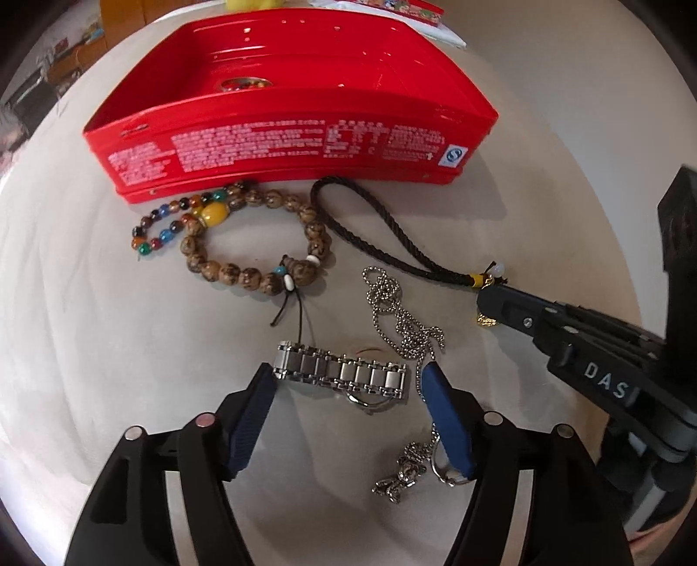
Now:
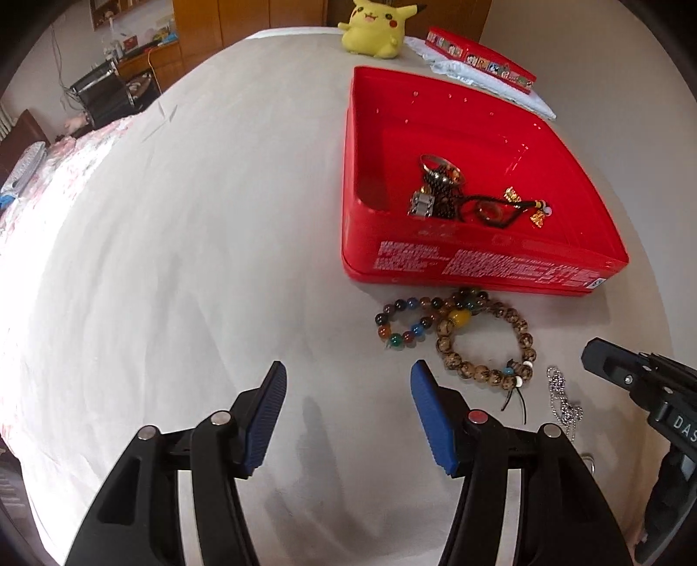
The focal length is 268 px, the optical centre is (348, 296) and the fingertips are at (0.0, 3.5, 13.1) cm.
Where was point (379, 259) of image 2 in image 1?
[122, 174]
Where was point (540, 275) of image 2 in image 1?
[321, 144]
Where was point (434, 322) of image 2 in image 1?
[186, 225]
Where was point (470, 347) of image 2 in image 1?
[232, 247]
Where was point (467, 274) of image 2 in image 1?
[213, 164]
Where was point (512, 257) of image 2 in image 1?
[243, 125]
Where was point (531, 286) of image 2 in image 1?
[327, 165]
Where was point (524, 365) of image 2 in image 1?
[300, 260]
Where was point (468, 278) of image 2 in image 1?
[222, 169]
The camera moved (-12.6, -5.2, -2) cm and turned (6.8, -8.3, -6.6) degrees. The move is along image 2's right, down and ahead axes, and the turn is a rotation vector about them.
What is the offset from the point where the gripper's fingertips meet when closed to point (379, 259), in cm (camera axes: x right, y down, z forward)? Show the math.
In image 1: (122, 174)
Lens distortion: too large to triangulate
Depth ≈ 14.9 cm
Right of the camera = (x - centre x) · depth / focal length = (379 - 348) · 14.9 / 268 = 1.7 cm
Down from the camera = (y - centre y) · depth / focal length = (259 - 296) · 14.9 / 268 = -2.1 cm
From the fingertips = (right, down, depth) - fingertips = (1.7, -2.1, 14.9) - (0.0, 3.5, 13.1) = (1.7, -5.6, 1.8) cm
If I closed now, would that point be between the fingertips? no
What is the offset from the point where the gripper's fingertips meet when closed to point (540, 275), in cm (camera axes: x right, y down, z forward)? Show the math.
In image 1: (321, 144)
Lens distortion: too large to triangulate
Depth ≈ 15.7 cm
Right of the camera ≈ 13.8 cm
Down from the camera ≈ -1.5 cm
From the fingertips = (right, down, depth) - fingertips = (13.8, -1.5, 15.7) - (0.0, 3.5, 13.1) = (13.8, -5.0, 2.6) cm
If I closed now, would that point be between the fingertips? no
